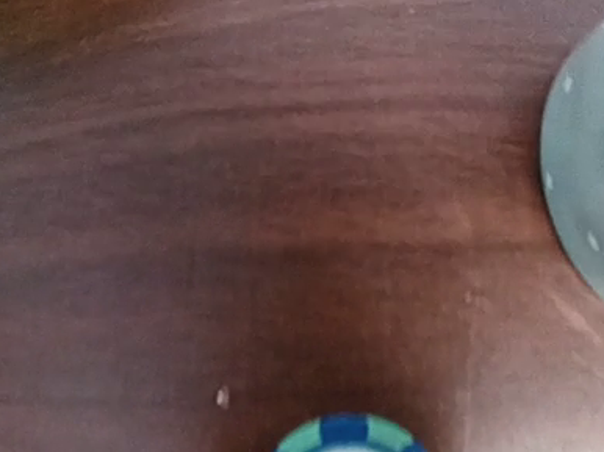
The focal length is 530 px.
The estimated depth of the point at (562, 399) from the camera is 0.10 m.
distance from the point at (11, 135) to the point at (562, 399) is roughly 0.14 m
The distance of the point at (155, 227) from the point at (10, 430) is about 0.06 m.
